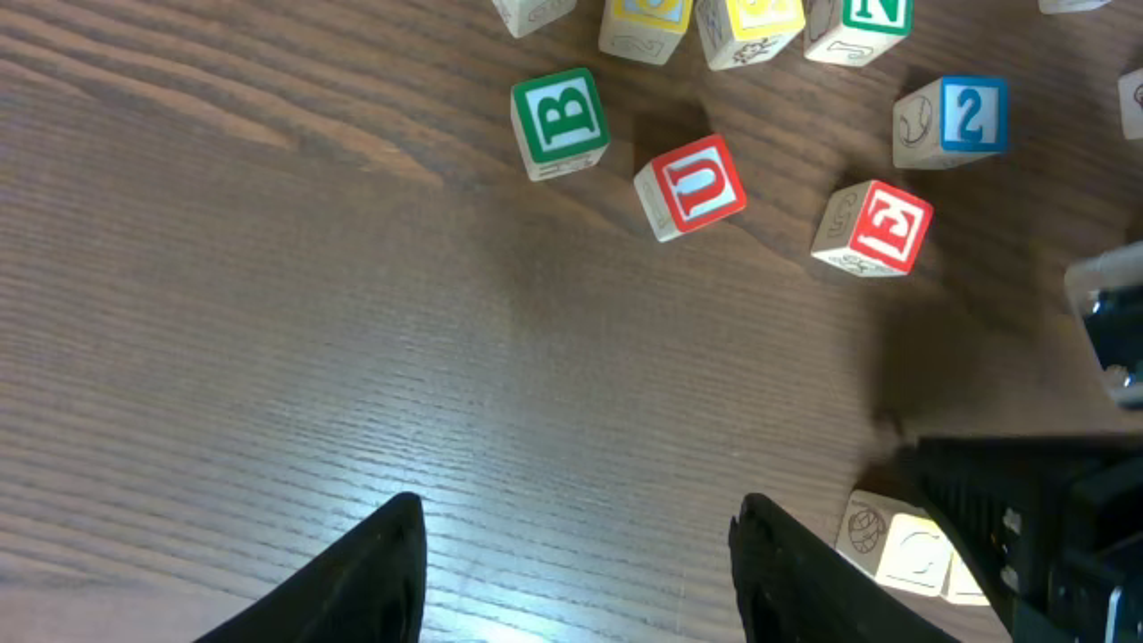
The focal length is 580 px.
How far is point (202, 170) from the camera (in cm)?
22.5
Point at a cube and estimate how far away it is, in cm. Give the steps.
Pixel: (558, 109)
Endpoints: (517, 135), (603, 111)
Apparent size = sqrt((603 - 517)^2 + (135 - 111)^2) = 89 px
Real size: about 3.3 cm
Distance = focal length * real size / apparent size = 580 * 3.3 / 89 = 21.5 cm
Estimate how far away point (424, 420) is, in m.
0.24
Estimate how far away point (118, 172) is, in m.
0.22
